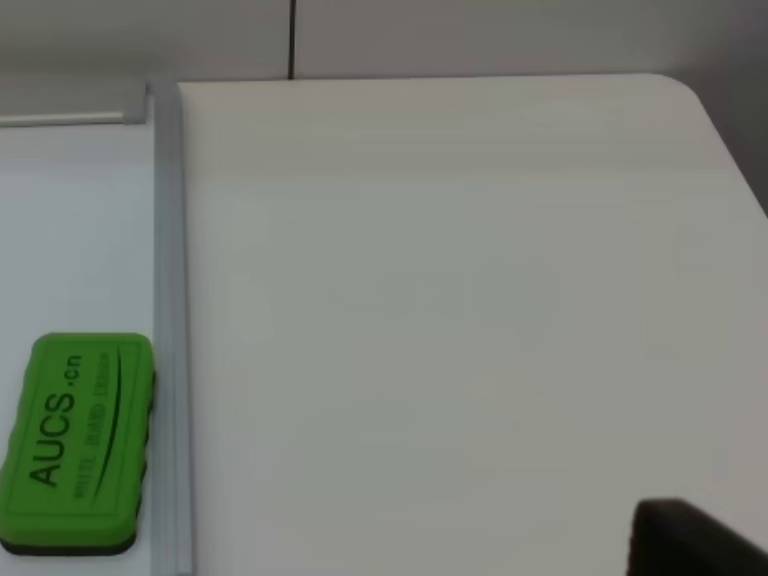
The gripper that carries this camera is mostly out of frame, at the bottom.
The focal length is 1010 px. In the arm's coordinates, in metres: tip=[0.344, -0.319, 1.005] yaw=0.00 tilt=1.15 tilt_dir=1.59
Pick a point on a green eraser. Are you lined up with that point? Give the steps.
Green eraser: pixel (70, 485)
Spot straight below the gripper: below the picture
Error right in the picture ≈ -0.077 m
Error up in the picture ≈ 0.172 m
Picture right, in the arm's axes = (cos(yaw), sin(yaw)) = (cos(0.00), sin(0.00)) = (1.000, 0.000)
Picture up, in the arm's axes = (-sin(yaw), cos(yaw)) = (0.000, 1.000)
Move = error right × picture right + error up × picture up = -0.077 × (1.000, 0.000) + 0.172 × (0.000, 1.000) = (-0.077, 0.172) m
Goal = tip + move = (0.344, -0.319) + (-0.077, 0.172) = (0.267, -0.147) m
Length of the move = √((-0.077)² + 0.172²) = 0.188 m
Lined up (within 0.02 m)? 0.188 ≥ 0.02, so no
